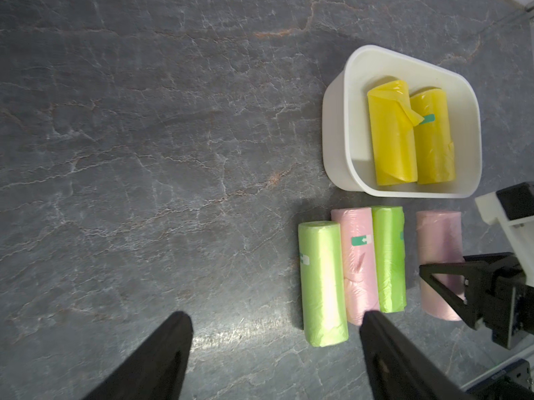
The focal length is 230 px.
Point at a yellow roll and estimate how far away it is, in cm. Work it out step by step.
Location: (435, 145)
Opposite edges: (429, 90), (437, 182)
Apparent size = √((437 - 429)² + (182 - 90)²) = 92 px
Actual size ≈ 12.2 cm
Distance = focal length × actual size / apparent size = 230 × 12.2 / 92 = 30.5 cm
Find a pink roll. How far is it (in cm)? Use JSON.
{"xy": [354, 219], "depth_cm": 27.2}
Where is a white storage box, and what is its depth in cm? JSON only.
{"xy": [376, 65], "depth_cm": 28.8}
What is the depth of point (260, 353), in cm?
26.5
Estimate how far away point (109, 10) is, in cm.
22.4
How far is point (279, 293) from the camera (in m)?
0.28
